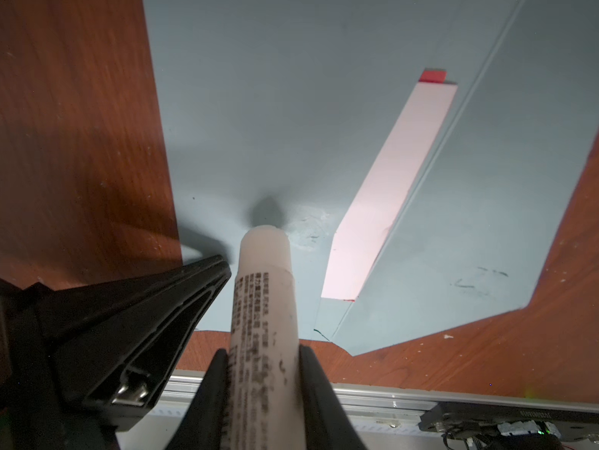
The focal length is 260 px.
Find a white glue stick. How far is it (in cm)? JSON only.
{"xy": [264, 409], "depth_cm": 6.9}
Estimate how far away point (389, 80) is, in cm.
8.9
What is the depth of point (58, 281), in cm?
17.6
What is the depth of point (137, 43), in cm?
8.6
